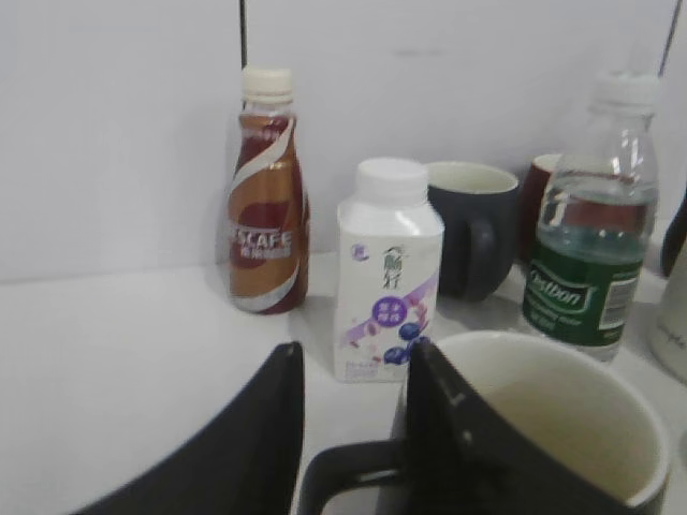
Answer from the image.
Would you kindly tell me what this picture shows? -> It shows a gripper's view of drink bottles and mugs on a white surface.
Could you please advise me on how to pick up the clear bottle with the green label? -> Grip it gently around the body and keep it upright, as the thin plastic may flex.
Estimate how far the surface at (47,340) lies from the black cup at (453,238) in the physical scene. -> 26.9cm
Please tell me the depth of the surface at (230,97) as seen from the camera. -> 38.9cm
What's the depth of the black cup at (453,238) in this frame? -> 36.8cm
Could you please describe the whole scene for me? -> Several bottles and mugs stand on a white surface in front of a pale wall. There is a brown bottle, a white bottle with a purple fruit design, and a clear bottle with a green label, with mugs around them. Black gripper fingers reach in from the bottom of the view.
Distance of the surface at (263,174) from the lens? -> 33.3cm
